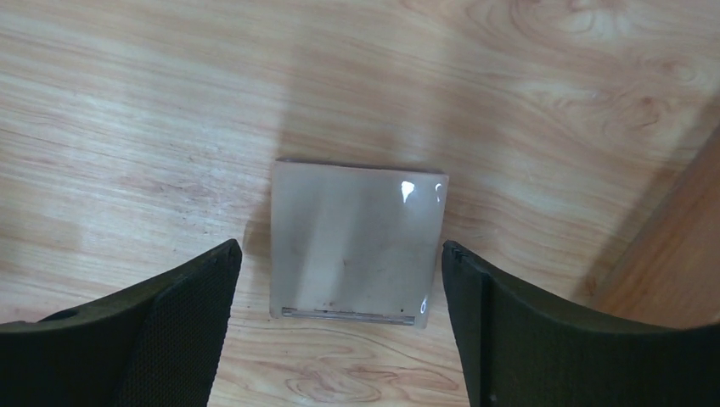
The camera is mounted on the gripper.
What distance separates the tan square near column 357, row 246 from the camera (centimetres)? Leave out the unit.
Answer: 14.5
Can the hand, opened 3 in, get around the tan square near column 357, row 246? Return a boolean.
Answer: True
